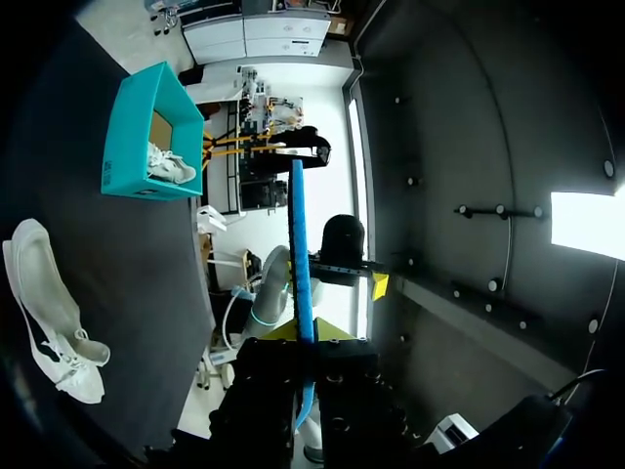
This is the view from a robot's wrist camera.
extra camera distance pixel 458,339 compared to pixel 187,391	156cm
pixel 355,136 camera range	289cm
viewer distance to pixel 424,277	276cm
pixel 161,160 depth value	39cm
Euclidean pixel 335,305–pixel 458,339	217cm
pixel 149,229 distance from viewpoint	48cm
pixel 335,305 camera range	351cm
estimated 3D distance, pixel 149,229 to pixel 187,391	56cm
